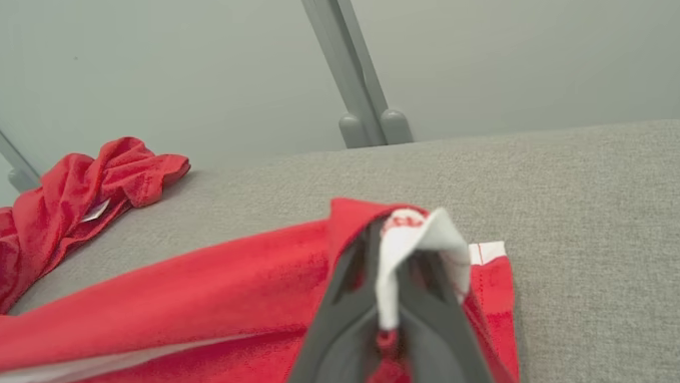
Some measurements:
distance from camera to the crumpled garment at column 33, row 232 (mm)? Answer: Around 408 millimeters
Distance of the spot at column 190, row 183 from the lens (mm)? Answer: Around 460 millimeters
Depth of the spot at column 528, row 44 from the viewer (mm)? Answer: Around 548 millimeters
